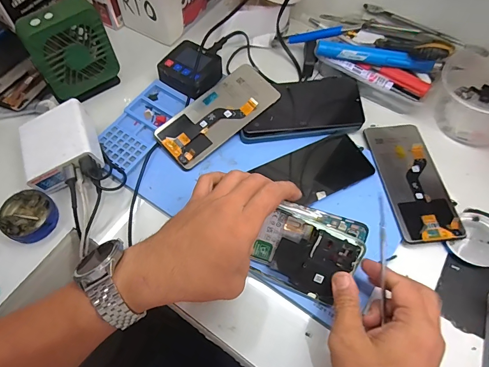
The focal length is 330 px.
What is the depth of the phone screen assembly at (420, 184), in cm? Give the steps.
Opposite edges: (391, 126), (437, 242)
True size ~ 15.3 cm
Size in the image = sqrt((437 - 391)**2 + (242 - 126)**2) = 125 px
Distance from the camera = focal length * true size / size in the image = 330 * 15.3 / 125 = 40.4 cm
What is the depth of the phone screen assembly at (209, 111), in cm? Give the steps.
Opposite edges: (168, 152), (263, 77)
True size ~ 15.8 cm
Size in the image = sqrt((263 - 168)**2 + (152 - 77)**2) = 121 px
Distance from the camera = focal length * true size / size in the image = 330 * 15.8 / 121 = 43.1 cm
